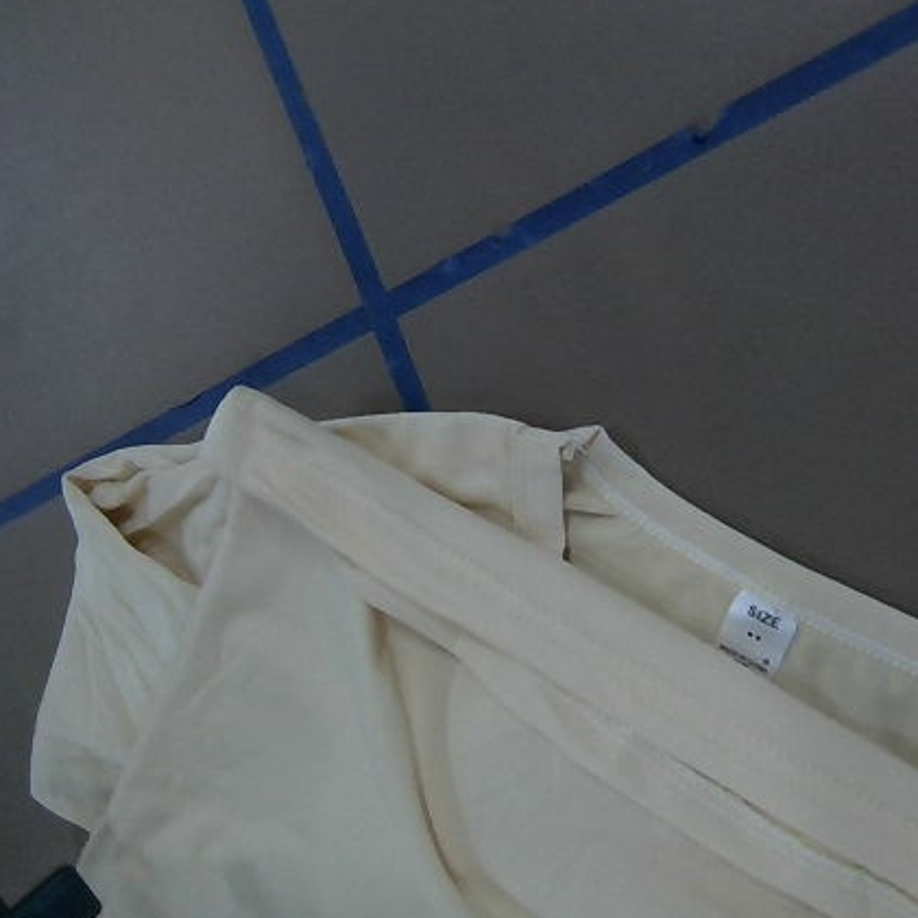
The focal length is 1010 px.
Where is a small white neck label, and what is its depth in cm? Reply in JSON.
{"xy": [755, 633], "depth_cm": 30.9}
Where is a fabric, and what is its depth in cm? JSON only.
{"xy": [391, 672], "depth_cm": 36.1}
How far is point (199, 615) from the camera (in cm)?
38.2
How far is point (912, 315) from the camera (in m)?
0.286
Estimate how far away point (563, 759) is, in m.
0.333
